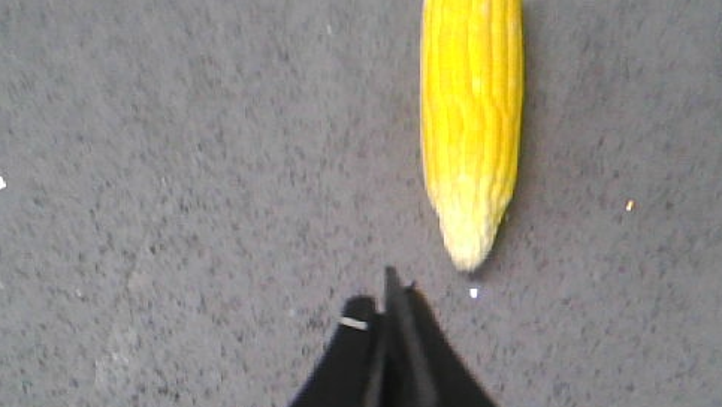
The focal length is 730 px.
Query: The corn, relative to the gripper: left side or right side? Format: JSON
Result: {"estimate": "right"}
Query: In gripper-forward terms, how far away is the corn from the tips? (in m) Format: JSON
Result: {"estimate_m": 0.232}
